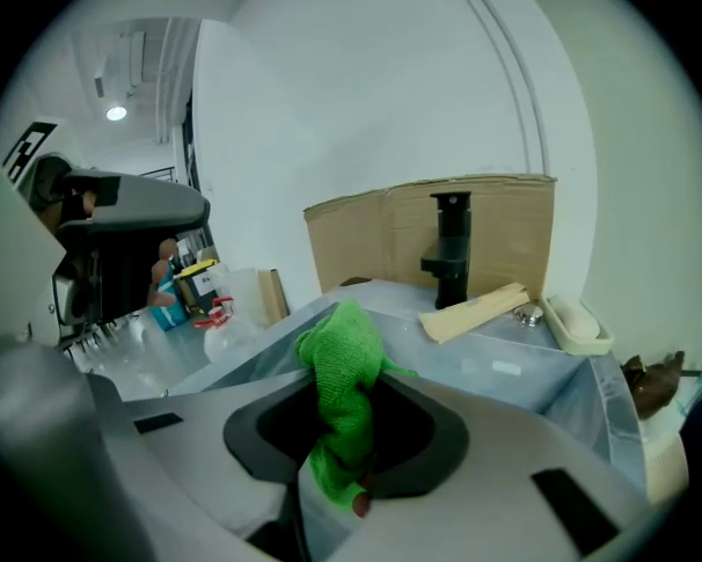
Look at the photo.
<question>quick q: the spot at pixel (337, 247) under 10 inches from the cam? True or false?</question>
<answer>False.</answer>
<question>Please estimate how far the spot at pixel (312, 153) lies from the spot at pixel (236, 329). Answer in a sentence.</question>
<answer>The spot at pixel (312, 153) and the spot at pixel (236, 329) are 28.8 inches apart.</answer>
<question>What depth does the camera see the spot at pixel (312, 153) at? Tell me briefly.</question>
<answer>The depth of the spot at pixel (312, 153) is 17.6 inches.</answer>
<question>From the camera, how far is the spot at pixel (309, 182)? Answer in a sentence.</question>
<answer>Looking through the camera, the spot at pixel (309, 182) is about 19.5 inches away.</answer>
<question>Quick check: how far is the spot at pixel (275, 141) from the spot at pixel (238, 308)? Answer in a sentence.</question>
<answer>Measured point to point, the spot at pixel (275, 141) and the spot at pixel (238, 308) are 33.7 inches apart.</answer>
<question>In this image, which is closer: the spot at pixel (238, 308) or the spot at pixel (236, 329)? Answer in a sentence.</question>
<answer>For the spot at pixel (238, 308) versus the spot at pixel (236, 329), closer to the camera is the spot at pixel (236, 329).</answer>
